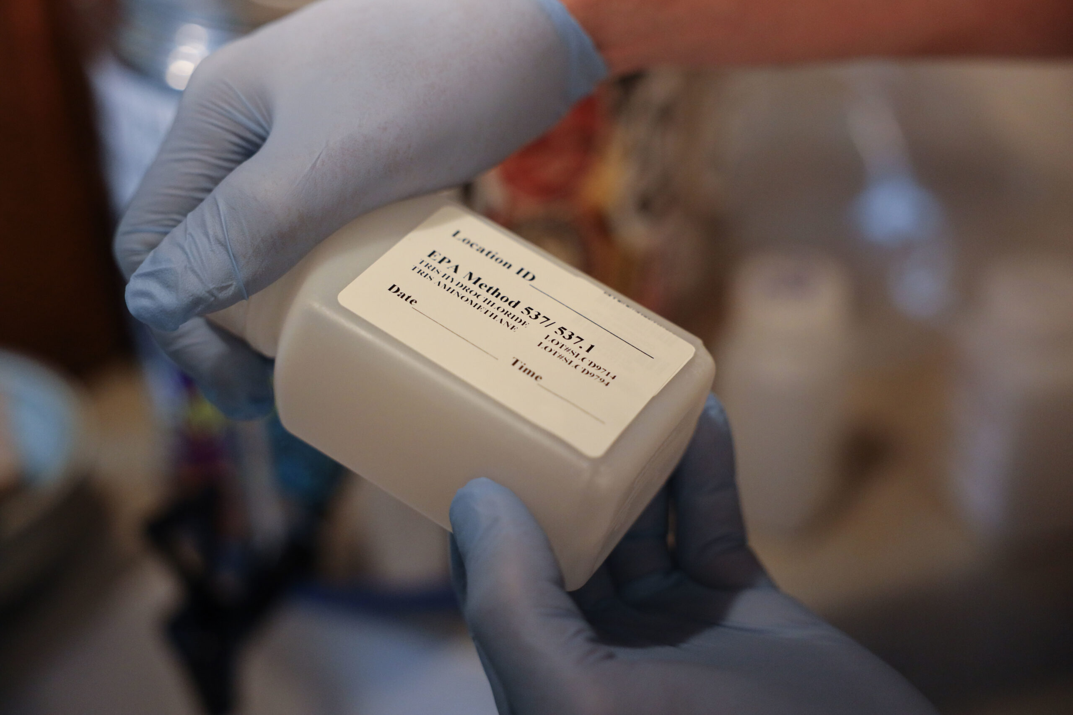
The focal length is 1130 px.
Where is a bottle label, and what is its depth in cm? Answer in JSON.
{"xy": [519, 328], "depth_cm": 26.4}
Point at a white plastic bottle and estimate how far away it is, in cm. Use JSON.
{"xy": [479, 371], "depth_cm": 25.4}
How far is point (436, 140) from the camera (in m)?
0.298
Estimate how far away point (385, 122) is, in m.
0.289
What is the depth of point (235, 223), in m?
0.272
